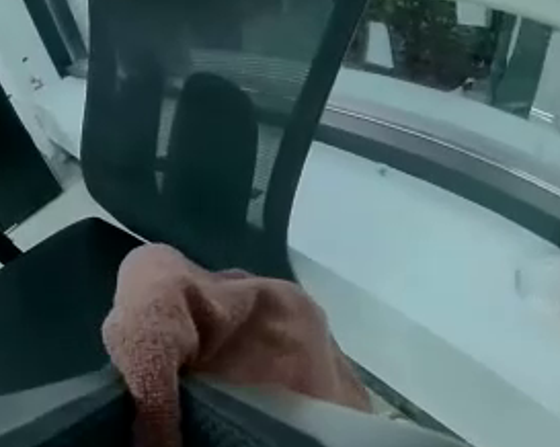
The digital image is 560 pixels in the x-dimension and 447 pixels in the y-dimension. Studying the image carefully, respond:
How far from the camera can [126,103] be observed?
44.9cm

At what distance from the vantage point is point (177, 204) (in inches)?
17.73

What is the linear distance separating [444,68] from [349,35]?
671 mm

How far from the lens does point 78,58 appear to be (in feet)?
4.660

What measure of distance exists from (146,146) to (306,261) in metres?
0.332

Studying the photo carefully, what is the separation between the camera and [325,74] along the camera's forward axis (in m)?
0.317

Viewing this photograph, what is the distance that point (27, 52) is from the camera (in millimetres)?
1206

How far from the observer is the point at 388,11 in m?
0.803

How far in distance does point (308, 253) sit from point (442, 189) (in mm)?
314

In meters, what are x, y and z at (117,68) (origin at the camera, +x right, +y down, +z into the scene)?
(-0.259, -0.270, 0.440)

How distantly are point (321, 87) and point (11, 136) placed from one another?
4.448ft

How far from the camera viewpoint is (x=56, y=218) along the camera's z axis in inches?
46.74

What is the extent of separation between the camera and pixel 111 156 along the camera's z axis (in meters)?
0.493

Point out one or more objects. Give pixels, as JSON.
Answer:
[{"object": "cloth", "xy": [195, 335]}]

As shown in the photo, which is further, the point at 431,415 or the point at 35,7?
the point at 35,7

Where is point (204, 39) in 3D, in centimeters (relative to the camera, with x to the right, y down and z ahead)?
(-8.7, -24.5, 36.8)

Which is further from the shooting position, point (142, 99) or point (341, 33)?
point (142, 99)

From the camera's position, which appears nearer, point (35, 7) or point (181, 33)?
point (181, 33)
